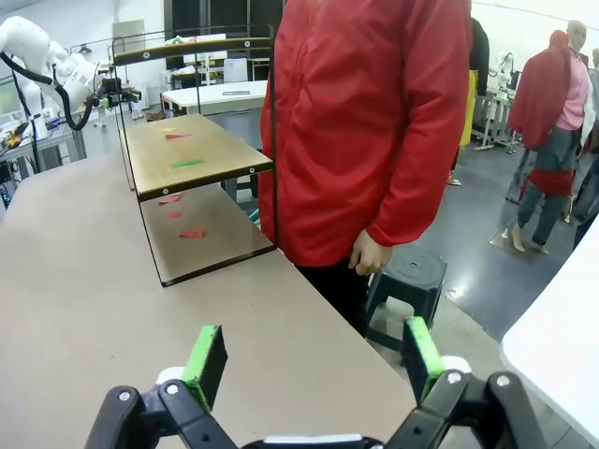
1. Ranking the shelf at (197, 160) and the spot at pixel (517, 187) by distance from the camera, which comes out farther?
the spot at pixel (517, 187)
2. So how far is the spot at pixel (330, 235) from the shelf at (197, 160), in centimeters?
around 29.5 centimeters
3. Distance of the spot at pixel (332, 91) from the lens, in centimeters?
around 52.7 centimeters
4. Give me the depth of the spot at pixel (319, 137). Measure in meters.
around 0.574 meters
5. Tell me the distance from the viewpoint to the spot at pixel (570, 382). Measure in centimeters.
around 32.8 centimeters
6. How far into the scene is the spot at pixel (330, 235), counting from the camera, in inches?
around 25.8 inches
